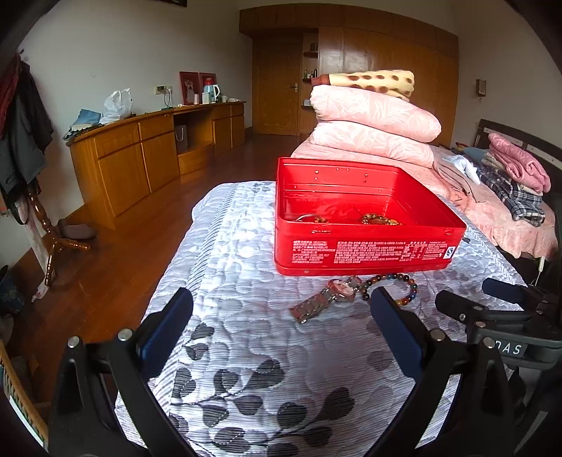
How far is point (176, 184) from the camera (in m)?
1.66

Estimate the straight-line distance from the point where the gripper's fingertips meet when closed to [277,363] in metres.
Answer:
0.07

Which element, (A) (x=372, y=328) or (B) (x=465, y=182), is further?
(B) (x=465, y=182)

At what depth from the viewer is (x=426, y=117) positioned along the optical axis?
2.467 ft

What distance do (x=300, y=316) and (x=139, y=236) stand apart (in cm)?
130.8

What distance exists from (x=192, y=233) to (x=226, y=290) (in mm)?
125

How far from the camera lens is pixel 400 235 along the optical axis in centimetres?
20.2

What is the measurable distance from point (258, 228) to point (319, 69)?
343.4cm

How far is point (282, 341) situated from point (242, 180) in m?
1.77

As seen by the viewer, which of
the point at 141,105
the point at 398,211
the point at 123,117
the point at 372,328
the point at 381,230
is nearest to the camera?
the point at 372,328

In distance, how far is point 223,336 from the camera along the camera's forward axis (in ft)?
0.54

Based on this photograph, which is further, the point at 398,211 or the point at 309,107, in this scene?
the point at 309,107

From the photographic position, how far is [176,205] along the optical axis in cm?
144.5

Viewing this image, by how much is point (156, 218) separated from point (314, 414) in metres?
1.49

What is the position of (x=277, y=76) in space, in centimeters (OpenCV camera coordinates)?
(-8.8, -282.8, 322.3)

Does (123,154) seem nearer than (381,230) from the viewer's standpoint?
No

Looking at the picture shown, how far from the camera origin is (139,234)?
3.743ft

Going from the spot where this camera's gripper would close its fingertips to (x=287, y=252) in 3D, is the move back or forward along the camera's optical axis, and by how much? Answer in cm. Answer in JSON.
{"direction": "forward", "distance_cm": 8.4}

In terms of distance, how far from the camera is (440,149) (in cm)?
164.9

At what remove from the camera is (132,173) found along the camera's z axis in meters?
1.20

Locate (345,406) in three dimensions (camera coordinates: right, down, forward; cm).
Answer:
(4.7, 13.0, 11.5)

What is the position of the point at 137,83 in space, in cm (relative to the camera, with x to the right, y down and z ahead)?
(-134.0, -136.7, 131.0)

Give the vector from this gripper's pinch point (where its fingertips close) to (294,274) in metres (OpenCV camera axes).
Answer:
(0.014, 0.013, 0.100)

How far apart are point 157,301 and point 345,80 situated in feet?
3.61

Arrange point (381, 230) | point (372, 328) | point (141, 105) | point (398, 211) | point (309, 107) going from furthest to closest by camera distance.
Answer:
1. point (309, 107)
2. point (141, 105)
3. point (398, 211)
4. point (381, 230)
5. point (372, 328)

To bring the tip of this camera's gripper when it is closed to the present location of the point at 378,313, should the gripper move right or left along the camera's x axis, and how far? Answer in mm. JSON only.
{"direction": "right", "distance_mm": 49}

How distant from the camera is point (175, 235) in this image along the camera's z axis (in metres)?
1.16
